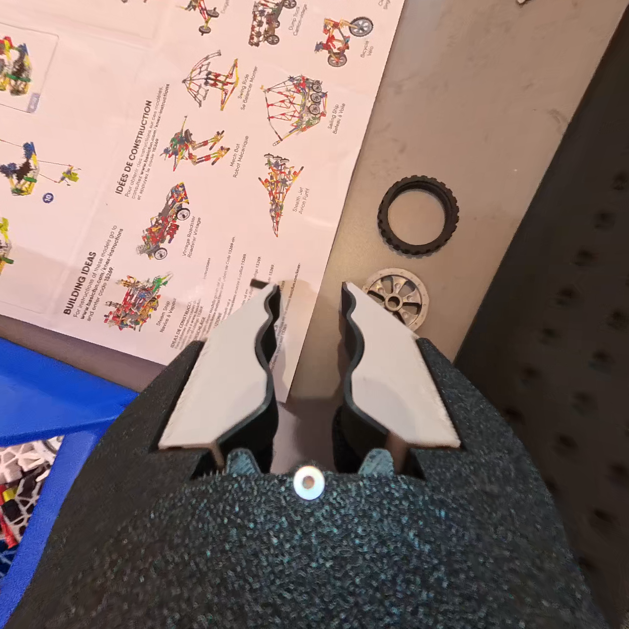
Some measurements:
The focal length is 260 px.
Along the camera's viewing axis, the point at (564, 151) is fifteen centimetres out.
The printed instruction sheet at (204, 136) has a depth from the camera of sixteen centimetres.
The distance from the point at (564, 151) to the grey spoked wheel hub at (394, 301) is thirteen centimetres.
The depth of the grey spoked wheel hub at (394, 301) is fifteen centimetres.
